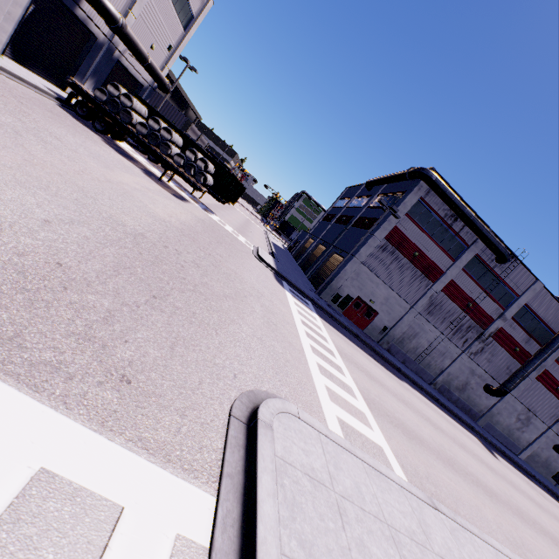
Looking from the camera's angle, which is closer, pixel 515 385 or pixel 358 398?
pixel 358 398

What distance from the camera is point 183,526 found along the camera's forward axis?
286 cm

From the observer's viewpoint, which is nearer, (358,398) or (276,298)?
(358,398)

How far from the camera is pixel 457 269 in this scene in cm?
2672

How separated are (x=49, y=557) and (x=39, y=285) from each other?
342 cm

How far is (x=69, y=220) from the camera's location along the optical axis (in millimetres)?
6316

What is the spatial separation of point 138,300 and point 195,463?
3.32 meters

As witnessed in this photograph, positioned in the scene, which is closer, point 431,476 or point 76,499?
point 76,499

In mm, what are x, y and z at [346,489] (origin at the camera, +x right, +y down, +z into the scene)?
(1143, 3593, 4781)

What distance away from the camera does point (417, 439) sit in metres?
11.1

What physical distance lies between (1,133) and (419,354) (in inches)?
1296

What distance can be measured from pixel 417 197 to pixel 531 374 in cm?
2386

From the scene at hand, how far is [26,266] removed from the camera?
428 centimetres

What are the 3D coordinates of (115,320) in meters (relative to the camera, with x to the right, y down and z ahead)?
(-2.73, 0.69, 4.66)

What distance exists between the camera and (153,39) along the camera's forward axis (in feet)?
78.9

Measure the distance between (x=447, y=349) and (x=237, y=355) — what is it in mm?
29654

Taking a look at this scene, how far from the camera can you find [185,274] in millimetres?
8469

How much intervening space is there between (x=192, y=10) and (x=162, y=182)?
1949 centimetres

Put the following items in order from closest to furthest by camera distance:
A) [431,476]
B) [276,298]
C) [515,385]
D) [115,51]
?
[431,476], [276,298], [115,51], [515,385]

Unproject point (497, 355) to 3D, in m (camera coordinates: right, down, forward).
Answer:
(23.17, 8.13, 29.72)

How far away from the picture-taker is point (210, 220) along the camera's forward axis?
20094 mm

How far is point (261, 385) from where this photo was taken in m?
6.22

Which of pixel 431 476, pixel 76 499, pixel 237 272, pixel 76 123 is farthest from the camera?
pixel 76 123
